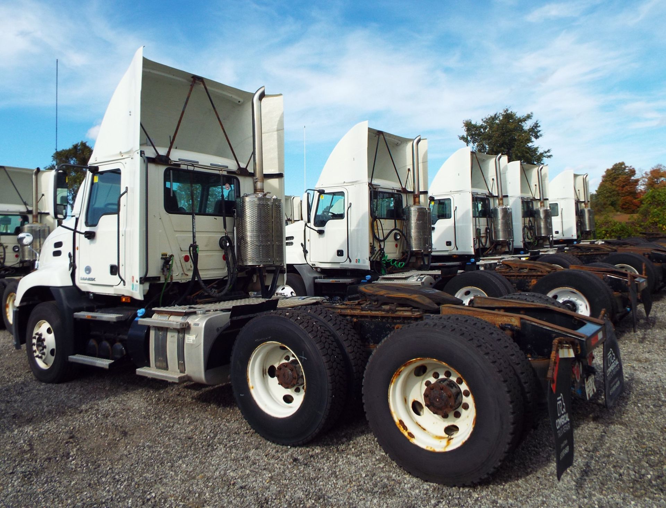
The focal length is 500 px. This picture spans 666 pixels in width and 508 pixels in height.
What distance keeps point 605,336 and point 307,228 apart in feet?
23.6

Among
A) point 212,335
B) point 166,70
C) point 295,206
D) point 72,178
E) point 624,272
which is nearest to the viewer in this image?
point 212,335

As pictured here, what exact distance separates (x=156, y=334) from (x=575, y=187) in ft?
56.9

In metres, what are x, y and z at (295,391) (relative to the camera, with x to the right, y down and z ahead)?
(-0.32, 1.14, 4.13)

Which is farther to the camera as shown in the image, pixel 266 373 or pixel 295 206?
pixel 295 206

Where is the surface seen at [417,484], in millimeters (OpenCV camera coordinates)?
(555, 1507, 3258)

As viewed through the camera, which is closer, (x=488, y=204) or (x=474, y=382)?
(x=474, y=382)

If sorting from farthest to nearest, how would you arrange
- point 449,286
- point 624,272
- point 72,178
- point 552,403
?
point 72,178 → point 449,286 → point 624,272 → point 552,403

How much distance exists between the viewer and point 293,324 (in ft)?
12.9

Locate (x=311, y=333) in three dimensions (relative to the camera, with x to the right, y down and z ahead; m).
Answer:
(-0.16, 0.61, 3.85)

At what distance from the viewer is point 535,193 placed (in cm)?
1614

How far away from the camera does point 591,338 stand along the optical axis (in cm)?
320

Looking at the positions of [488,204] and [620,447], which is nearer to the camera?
[620,447]

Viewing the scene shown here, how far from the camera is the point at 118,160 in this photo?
564 centimetres

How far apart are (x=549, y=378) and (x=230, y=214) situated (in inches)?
173

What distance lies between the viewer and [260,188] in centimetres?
576

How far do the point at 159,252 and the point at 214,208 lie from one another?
922 millimetres

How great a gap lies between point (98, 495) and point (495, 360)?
9.19ft

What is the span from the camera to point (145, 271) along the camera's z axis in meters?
5.36

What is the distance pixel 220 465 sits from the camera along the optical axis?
12.3ft

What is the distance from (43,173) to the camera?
37.8 feet

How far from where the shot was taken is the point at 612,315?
6.86 meters

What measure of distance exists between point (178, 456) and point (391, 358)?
1.95 metres
